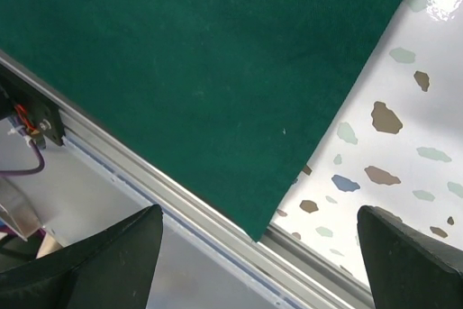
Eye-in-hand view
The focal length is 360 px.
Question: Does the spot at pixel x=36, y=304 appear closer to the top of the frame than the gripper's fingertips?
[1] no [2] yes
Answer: 1

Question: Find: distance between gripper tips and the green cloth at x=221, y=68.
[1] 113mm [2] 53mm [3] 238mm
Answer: 1

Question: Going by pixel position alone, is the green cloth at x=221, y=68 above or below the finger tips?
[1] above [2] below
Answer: 1

